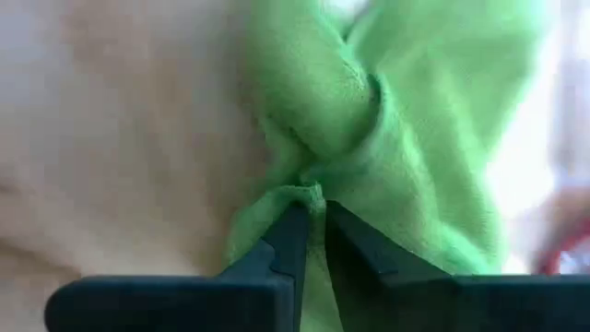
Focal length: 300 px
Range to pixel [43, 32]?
The depth is 8.7cm.
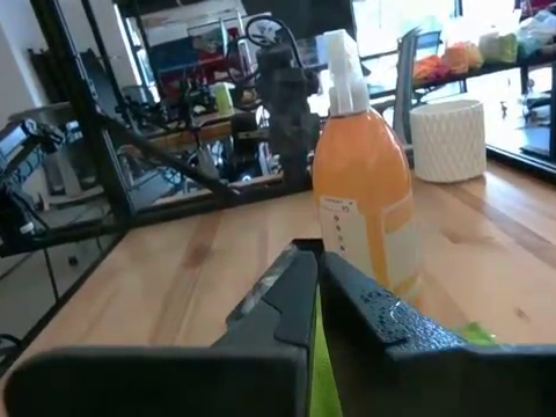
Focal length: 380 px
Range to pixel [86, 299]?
The depth is 54.1cm.
